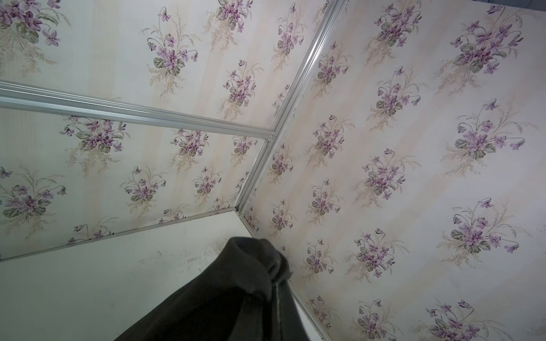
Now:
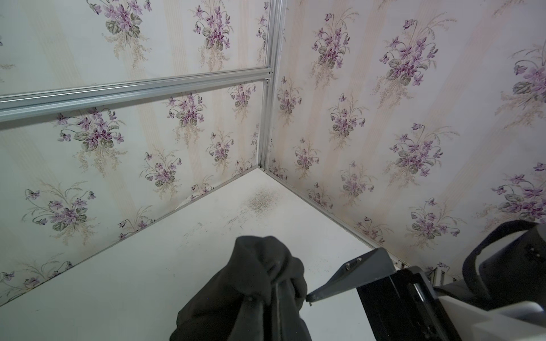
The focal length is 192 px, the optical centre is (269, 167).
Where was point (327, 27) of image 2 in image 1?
[329, 124]
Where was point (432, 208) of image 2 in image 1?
[378, 309]
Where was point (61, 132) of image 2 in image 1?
[67, 126]
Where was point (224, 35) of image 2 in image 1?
[246, 96]
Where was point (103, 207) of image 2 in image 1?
[68, 206]
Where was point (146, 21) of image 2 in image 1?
[188, 67]
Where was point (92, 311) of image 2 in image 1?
[2, 324]
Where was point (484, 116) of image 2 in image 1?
[429, 245]
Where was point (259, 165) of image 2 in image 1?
[236, 208]
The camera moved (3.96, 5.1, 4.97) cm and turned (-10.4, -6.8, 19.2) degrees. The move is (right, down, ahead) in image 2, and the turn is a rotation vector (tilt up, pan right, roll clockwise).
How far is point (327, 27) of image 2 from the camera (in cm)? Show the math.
In image 1: (329, 124)
Lens distortion: small, but non-square pixels can throw off triangulation
Depth by eye ≈ 56.8 cm
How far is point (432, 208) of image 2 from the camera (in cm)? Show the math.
In image 1: (378, 309)
Lens distortion: small, but non-square pixels can throw off triangulation
Depth by eye ≈ 55.1 cm
